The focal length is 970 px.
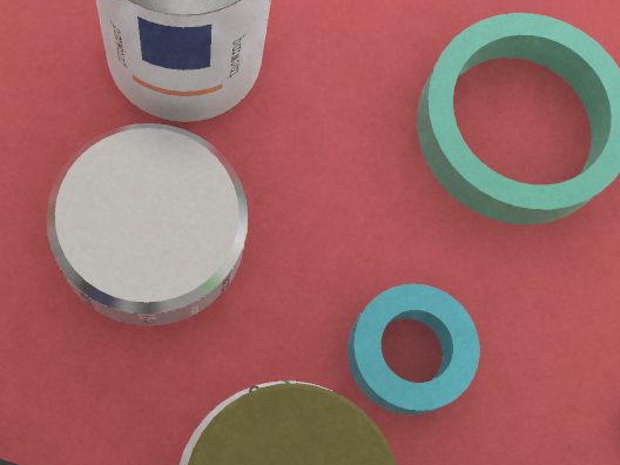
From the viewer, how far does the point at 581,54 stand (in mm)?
466

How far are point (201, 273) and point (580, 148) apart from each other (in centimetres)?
20.2

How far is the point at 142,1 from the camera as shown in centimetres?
35.5

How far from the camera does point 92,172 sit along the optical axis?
1.343ft

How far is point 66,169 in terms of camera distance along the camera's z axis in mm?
410

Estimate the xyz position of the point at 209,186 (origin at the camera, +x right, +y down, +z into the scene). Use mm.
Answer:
(-43, -20, 414)

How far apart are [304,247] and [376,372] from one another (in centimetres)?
7.0

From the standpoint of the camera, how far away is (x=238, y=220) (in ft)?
1.35

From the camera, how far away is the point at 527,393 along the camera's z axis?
44.0cm

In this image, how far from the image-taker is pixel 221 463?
0.32 m

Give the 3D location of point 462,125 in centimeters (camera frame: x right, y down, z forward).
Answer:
(7.4, -5.2, 47.4)

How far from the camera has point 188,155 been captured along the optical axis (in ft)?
1.37

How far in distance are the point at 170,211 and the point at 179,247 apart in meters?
0.02
